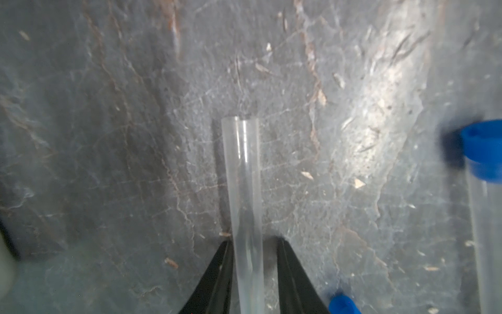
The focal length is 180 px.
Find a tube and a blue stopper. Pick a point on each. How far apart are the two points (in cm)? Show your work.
Tube: at (244, 224), depth: about 8.9 cm
Blue stopper: at (344, 303), depth: about 9.9 cm
Difference across the image: about 7.2 cm
Depth difference = 9.9 - 8.9 = 1.0 cm
Total distance = sqrt(difference across the image^2 + depth difference^2) = sqrt(7.2^2 + 1.0^2) = 7.3 cm
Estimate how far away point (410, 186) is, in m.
0.08
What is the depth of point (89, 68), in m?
0.08
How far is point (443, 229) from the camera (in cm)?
8.7
